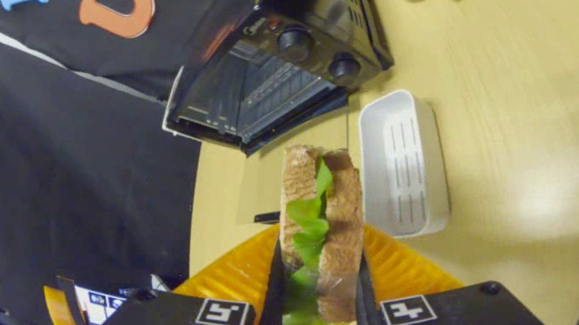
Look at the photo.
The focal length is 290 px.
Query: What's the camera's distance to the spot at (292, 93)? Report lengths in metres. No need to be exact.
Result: 0.45 m.
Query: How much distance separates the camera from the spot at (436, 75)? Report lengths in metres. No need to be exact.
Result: 0.29 m.
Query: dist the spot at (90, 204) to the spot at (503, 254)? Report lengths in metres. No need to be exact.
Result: 1.51 m.
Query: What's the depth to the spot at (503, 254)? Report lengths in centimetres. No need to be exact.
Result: 18 cm.
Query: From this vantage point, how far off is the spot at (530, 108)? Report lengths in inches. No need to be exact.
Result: 7 in.
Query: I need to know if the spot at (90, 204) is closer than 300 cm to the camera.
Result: Yes.
